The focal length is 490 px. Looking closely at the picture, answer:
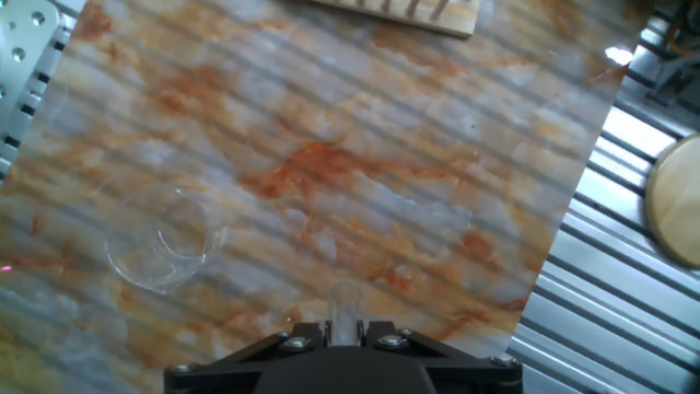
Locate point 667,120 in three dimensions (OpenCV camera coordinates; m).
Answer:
(0.376, -0.085, 0.594)

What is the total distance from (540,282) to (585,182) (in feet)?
0.43

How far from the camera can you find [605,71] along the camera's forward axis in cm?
58.9

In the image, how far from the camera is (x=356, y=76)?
0.57 metres

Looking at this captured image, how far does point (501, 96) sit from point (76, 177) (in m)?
0.50

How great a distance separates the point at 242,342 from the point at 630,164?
0.50 meters

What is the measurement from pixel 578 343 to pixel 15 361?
0.65 metres

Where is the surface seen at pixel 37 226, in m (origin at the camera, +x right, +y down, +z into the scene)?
(-0.354, 0.038, 0.557)

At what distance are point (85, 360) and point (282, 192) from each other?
0.952ft

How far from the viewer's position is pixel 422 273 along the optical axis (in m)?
0.58

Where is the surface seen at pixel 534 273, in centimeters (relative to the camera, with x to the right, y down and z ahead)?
(21.3, 9.5, 58.3)

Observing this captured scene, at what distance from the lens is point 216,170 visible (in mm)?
566

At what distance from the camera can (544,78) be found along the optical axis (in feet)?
1.92

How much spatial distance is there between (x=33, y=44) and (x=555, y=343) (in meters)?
0.69

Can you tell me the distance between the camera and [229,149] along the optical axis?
1.860 ft

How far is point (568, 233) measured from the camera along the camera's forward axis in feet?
1.92

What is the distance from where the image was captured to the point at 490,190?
0.58 m

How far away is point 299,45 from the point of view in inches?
22.50
